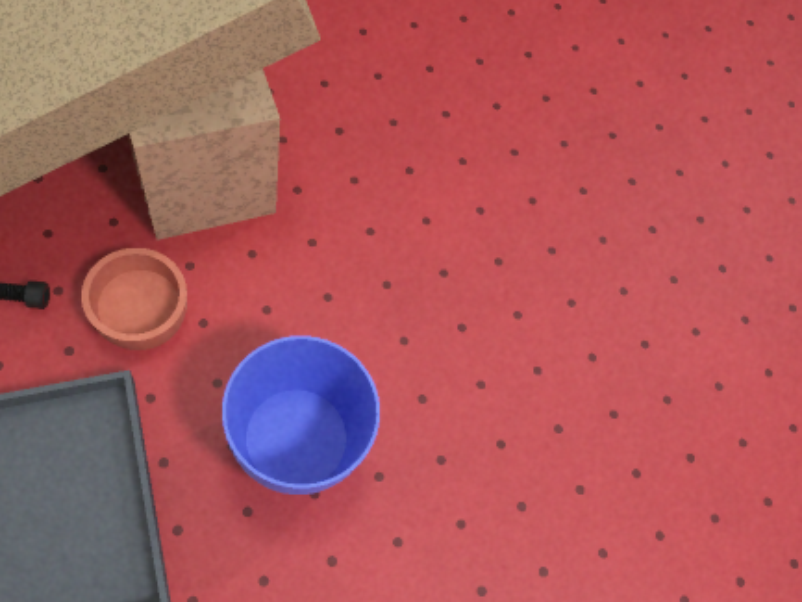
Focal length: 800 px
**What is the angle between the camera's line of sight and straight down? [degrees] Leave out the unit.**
25

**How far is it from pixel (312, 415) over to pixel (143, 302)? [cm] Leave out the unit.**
7.1

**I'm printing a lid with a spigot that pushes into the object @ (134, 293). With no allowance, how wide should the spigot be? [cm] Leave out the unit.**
2.9

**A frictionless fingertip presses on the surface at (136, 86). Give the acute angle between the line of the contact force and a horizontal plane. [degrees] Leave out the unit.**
0

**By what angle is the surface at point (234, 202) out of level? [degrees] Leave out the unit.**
90

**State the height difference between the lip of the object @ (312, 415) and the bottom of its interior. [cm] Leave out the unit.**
3.6

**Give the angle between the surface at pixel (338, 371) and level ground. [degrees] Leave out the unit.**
83

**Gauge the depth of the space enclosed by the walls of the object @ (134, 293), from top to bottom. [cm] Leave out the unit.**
1.1

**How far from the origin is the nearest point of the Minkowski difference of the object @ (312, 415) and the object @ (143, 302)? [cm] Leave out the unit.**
3.4

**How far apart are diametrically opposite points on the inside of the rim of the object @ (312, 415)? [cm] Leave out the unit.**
4.4

